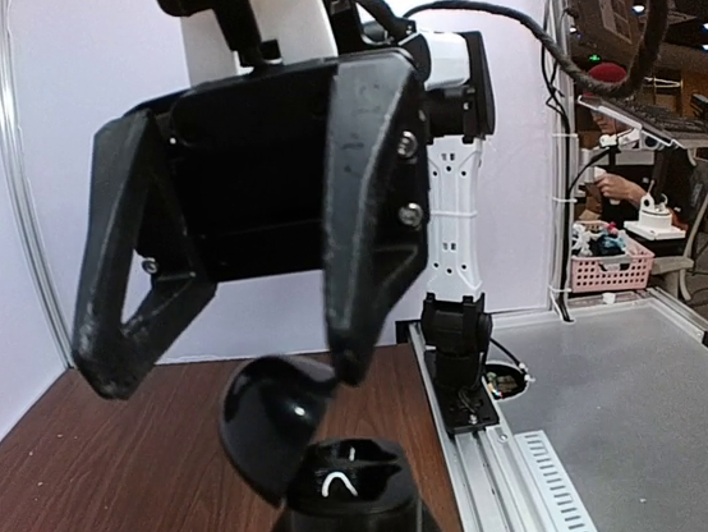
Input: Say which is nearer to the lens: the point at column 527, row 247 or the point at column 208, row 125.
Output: Of the point at column 527, row 247 and the point at column 208, row 125, the camera is closer to the point at column 208, row 125.
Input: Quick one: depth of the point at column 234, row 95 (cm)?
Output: From where the picture was taken, the point at column 234, row 95 is about 11.1 centimetres away.
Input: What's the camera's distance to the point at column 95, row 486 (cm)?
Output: Relative to the camera, the point at column 95, row 486 sits at a depth of 43.2 centimetres.
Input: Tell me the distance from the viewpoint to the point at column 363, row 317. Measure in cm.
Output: The z-distance from the camera to the point at column 363, row 317 is 6.9 centimetres.
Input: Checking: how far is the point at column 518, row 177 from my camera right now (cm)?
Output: Along the camera's viewing axis, the point at column 518, row 177 is 70.5 centimetres out.
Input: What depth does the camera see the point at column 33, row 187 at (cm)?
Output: The distance from the camera to the point at column 33, row 187 is 69.6 centimetres.
